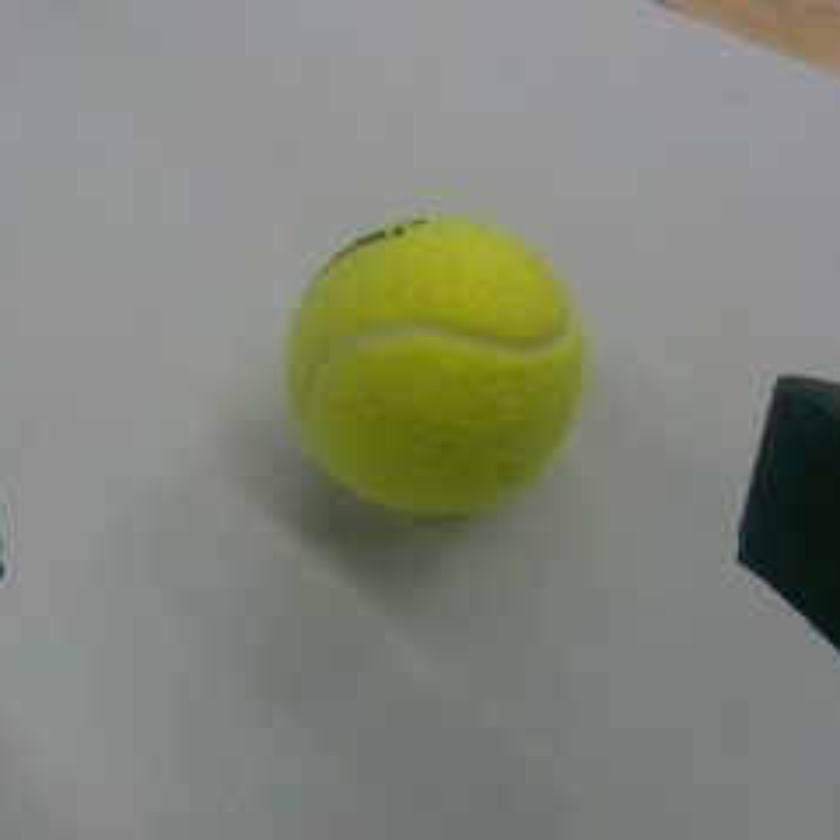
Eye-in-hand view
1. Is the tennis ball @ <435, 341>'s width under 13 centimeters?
yes
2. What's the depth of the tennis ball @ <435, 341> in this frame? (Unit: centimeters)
roughly 14.4 centimeters
